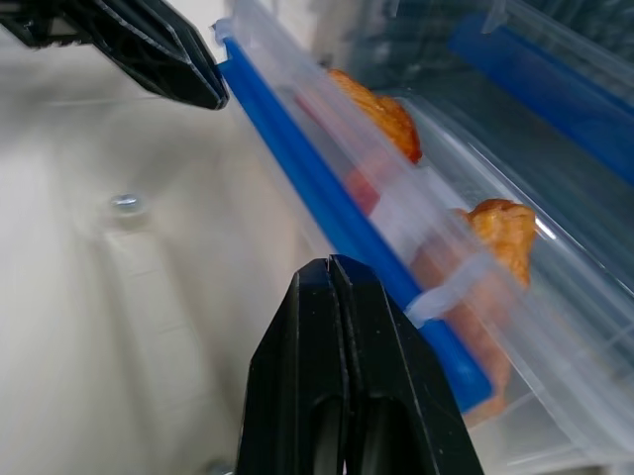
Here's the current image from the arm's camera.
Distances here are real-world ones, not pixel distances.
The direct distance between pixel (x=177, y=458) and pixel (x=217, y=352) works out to 3.9 cm.
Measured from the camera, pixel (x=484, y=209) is 15.9 cm away.
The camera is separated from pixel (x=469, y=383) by 8.8 cm.
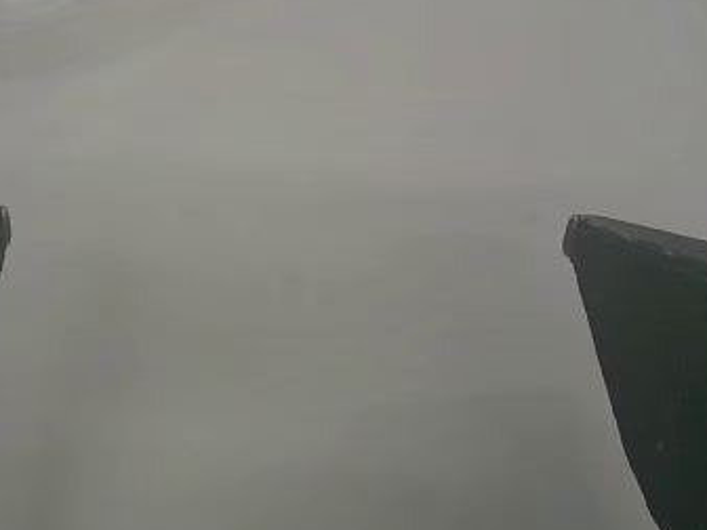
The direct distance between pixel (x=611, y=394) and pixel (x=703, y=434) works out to 1.7 cm.
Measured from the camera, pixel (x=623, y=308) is 9.3 cm away.
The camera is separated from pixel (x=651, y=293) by 8.8 cm.
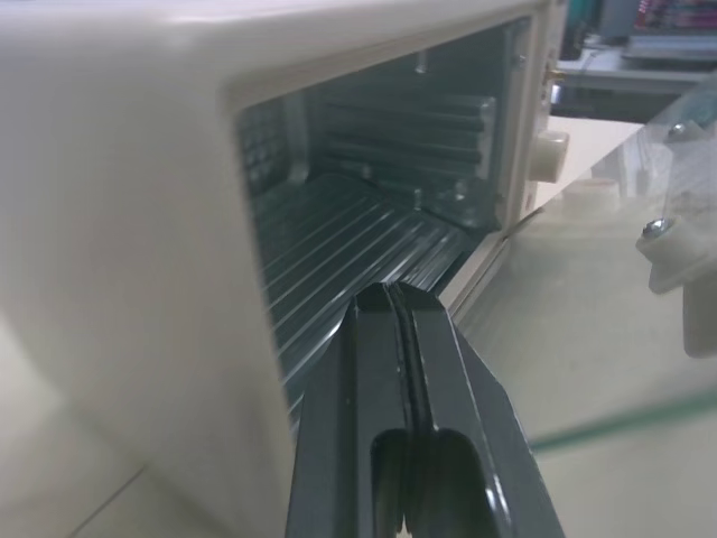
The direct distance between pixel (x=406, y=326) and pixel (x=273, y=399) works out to 5.2 cm.
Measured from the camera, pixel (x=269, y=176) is 40.1 cm away.
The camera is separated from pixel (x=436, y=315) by 7.6 cm.
